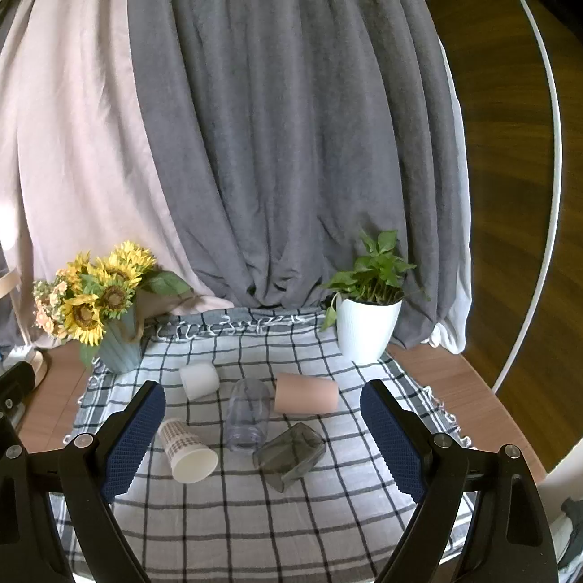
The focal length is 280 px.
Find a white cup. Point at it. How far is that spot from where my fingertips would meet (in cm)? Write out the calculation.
Where the fingertips would meet: at (264, 383), depth ~ 12.9 cm
White cup: at (198, 380), depth ~ 49.1 cm
Ahead = object depth - fingertip depth = 49.1 - 12.9 = 36.2 cm
Right of the fingertips ~ -11.9 cm
Down from the fingertips ~ 9.9 cm
Distance = sqrt(ahead**2 + right**2 + down**2) = sqrt(36.2**2 + (-11.9)**2 + 9.9**2) = 39.4 cm
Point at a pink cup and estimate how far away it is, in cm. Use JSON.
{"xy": [306, 393], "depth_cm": 43.5}
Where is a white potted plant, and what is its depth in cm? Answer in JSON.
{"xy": [366, 314], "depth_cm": 49.4}
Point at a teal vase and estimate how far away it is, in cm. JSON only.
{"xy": [121, 347], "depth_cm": 53.2}
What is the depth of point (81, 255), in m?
0.471
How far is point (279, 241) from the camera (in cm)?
60.5
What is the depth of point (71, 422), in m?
0.433
